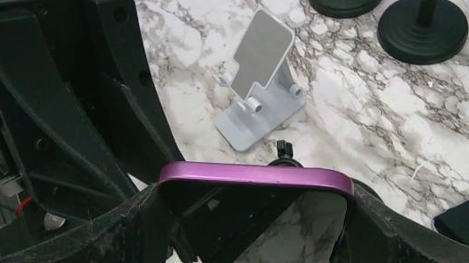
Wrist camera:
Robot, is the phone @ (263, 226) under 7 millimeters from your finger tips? no
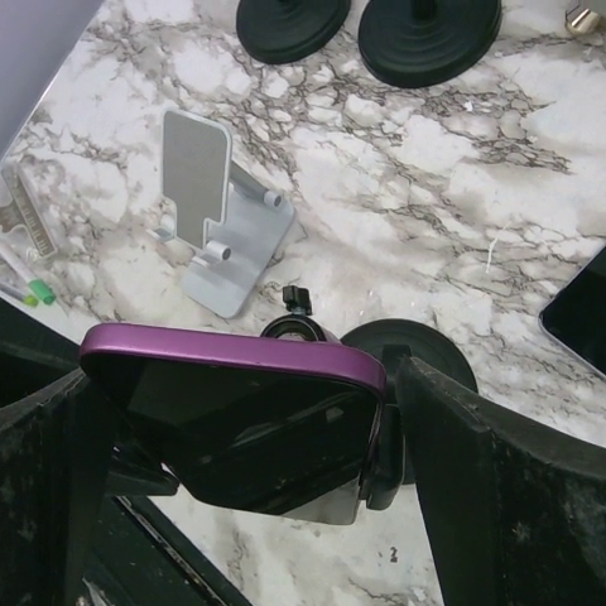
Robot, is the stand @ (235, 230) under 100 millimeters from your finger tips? no
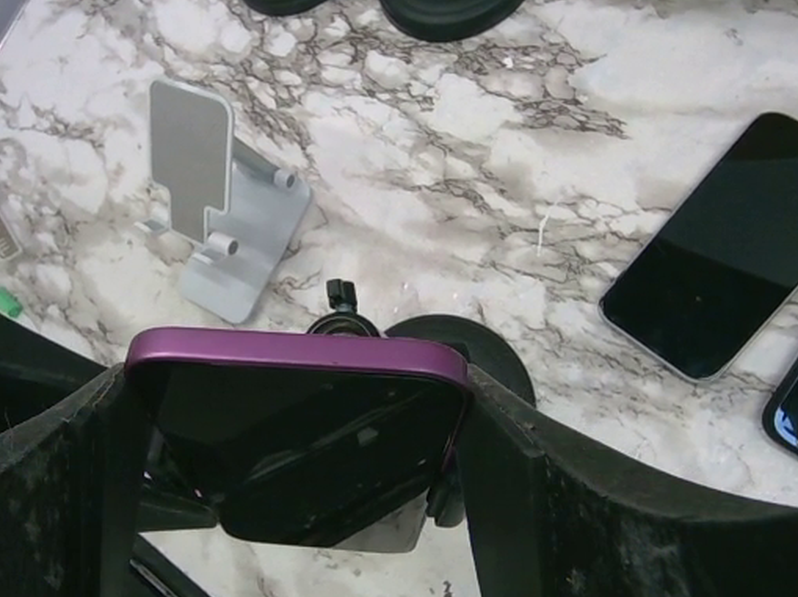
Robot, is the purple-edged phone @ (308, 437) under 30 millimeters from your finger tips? yes
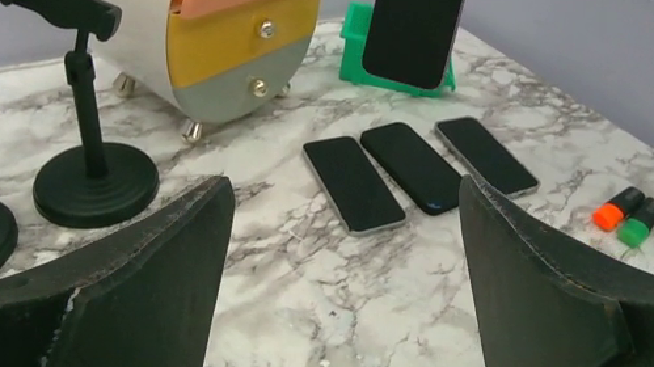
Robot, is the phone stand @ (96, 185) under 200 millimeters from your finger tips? no
